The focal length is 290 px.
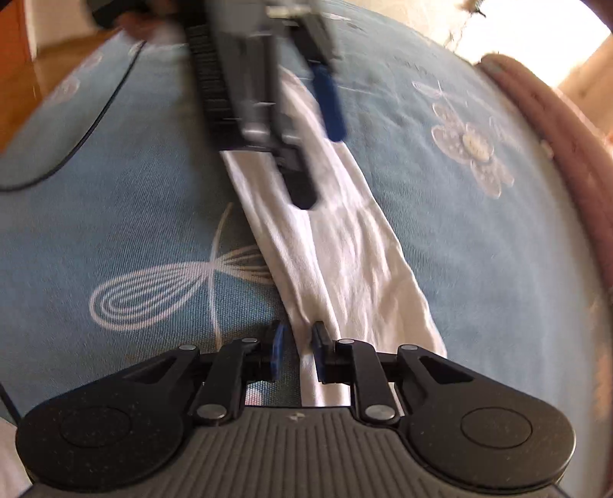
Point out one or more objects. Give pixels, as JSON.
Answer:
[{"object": "black cable", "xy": [100, 116]}]

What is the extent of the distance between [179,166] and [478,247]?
0.283m

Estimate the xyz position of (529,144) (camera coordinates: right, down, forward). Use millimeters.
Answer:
(546, -280, 463)

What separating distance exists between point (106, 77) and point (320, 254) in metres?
0.343

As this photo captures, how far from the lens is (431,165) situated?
0.280 metres

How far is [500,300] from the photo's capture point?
226 mm

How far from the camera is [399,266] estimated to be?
0.200 meters

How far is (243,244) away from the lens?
0.181m

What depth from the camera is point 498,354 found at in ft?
0.663

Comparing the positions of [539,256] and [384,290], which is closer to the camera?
[384,290]

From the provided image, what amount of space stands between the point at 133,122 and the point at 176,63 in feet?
0.414

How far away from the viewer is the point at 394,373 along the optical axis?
3.49 inches

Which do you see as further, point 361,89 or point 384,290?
point 361,89

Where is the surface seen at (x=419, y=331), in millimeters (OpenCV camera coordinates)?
(77, 43, 165)

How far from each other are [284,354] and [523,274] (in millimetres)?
289

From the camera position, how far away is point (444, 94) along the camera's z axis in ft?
1.301

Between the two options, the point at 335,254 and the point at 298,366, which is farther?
the point at 335,254

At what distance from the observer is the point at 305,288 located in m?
0.156
